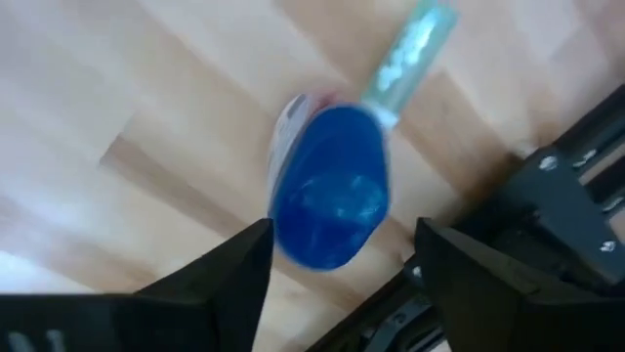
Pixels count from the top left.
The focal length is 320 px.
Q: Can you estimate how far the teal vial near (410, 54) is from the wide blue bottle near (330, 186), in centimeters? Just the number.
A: 10.7
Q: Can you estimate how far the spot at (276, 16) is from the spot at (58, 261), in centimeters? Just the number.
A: 20.8
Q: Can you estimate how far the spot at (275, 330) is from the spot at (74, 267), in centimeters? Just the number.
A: 15.9
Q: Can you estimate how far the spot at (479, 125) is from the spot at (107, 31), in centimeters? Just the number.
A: 22.3
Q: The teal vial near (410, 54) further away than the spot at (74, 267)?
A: No.
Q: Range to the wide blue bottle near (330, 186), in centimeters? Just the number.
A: 11.0
